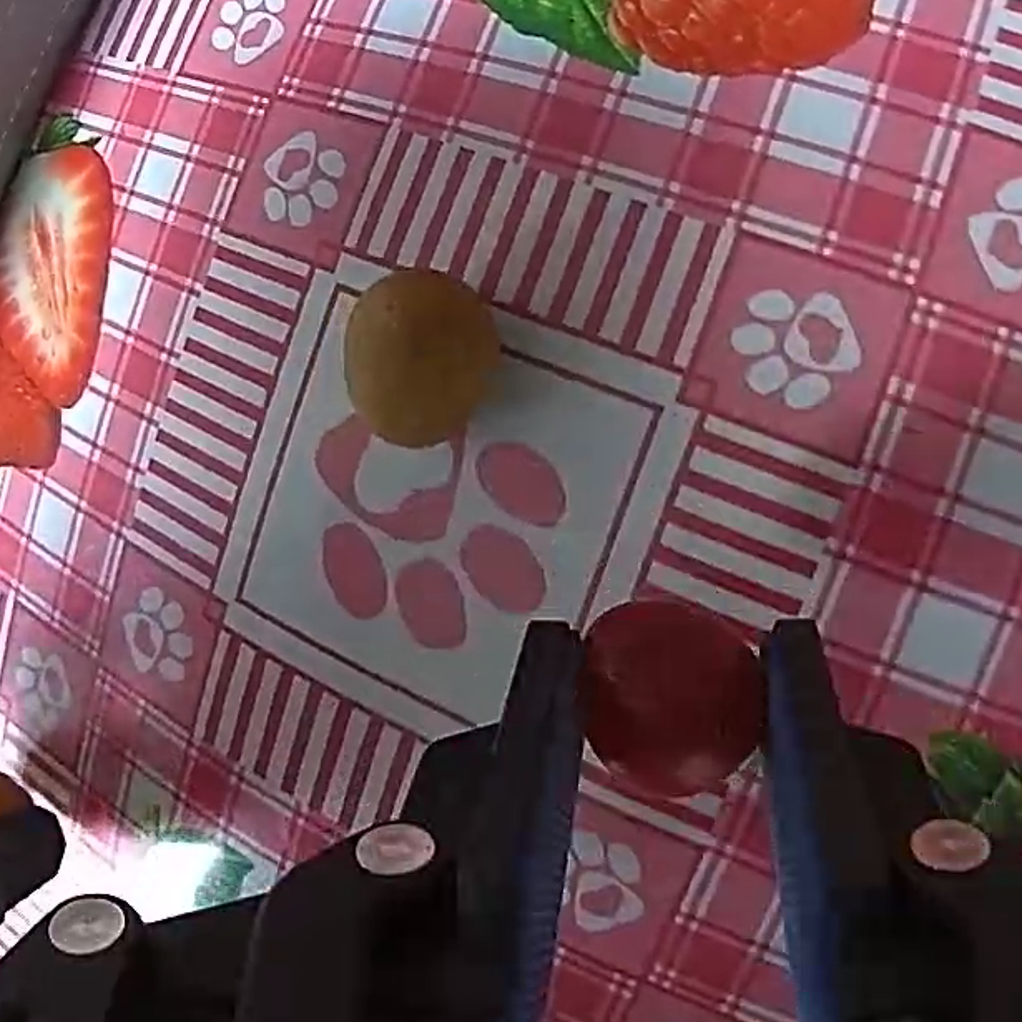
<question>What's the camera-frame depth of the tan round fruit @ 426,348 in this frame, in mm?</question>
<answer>around 151 mm</answer>
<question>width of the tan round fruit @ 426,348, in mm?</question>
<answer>around 24 mm</answer>
